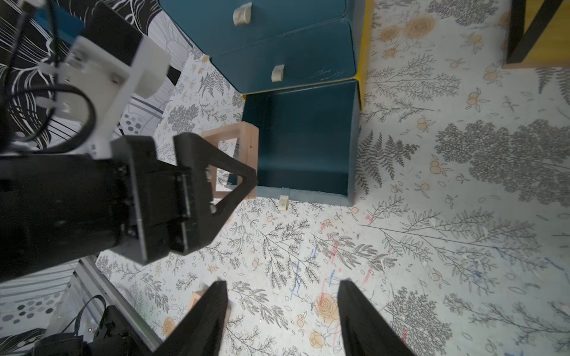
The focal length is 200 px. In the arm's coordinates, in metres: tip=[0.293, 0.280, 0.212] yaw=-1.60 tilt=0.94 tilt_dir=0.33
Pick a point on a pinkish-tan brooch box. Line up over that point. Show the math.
Pinkish-tan brooch box: pixel (244, 135)
Going straight down, the gripper lands at: (348, 276)
Error right in the image: about -0.061 m
Error up in the image: about 0.121 m
Image right, in the arm's axes = (cos(yaw), sin(yaw)) = (cos(-1.60), sin(-1.60)) = (-0.029, -1.000)
Image up, in the arm's axes = (-sin(yaw), cos(yaw)) = (1.000, -0.029)
Move = error right * image right + error up * image up = -0.061 * (-0.029, -1.000) + 0.121 * (1.000, -0.029) = (0.123, 0.057) m
Target = tip + move = (0.293, 0.280) + (0.123, 0.057) = (0.416, 0.337) m
Length of the move = sqrt(0.123^2 + 0.057^2) = 0.136 m
Lined up before the move (within 0.02 m)? 0.136 >= 0.02, so no
